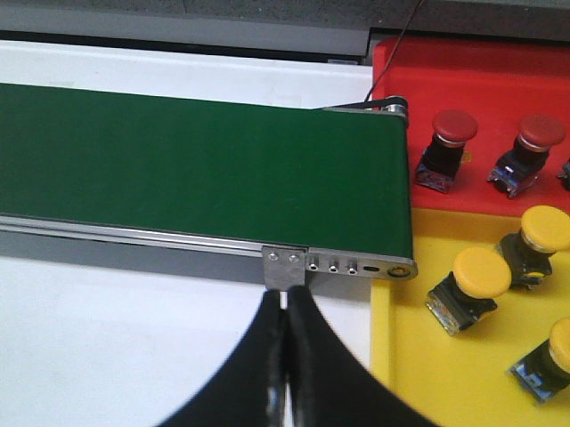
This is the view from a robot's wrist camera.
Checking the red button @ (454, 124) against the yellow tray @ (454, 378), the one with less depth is the yellow tray.
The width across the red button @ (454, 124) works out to 3.6 centimetres.
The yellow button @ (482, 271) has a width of 3.6 centimetres.
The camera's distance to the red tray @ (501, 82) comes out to 52.4 centimetres.
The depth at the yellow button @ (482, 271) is 29.5 centimetres.
